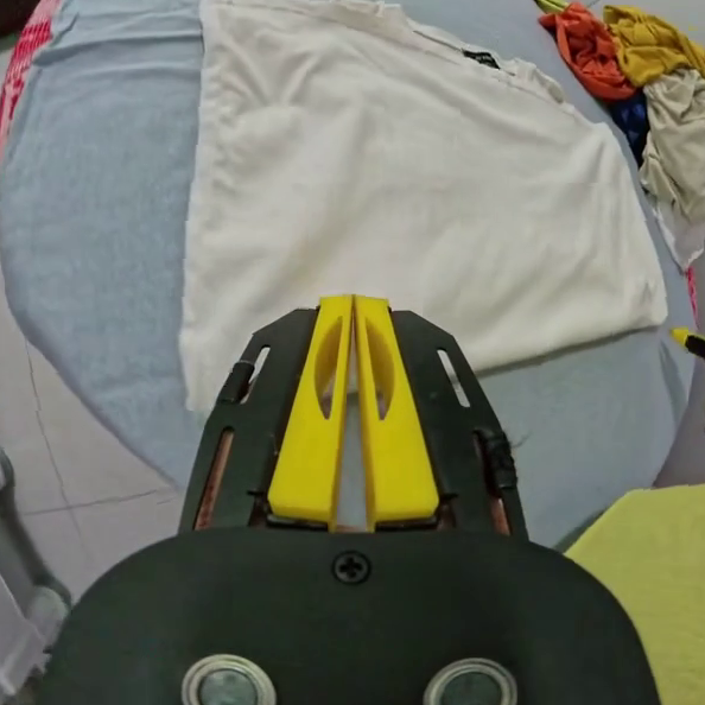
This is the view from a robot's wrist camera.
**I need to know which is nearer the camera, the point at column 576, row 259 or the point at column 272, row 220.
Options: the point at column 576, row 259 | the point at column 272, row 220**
the point at column 272, row 220

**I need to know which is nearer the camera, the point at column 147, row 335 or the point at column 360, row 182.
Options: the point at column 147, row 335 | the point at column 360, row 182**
the point at column 147, row 335

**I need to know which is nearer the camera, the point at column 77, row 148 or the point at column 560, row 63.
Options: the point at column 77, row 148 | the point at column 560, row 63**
the point at column 77, row 148

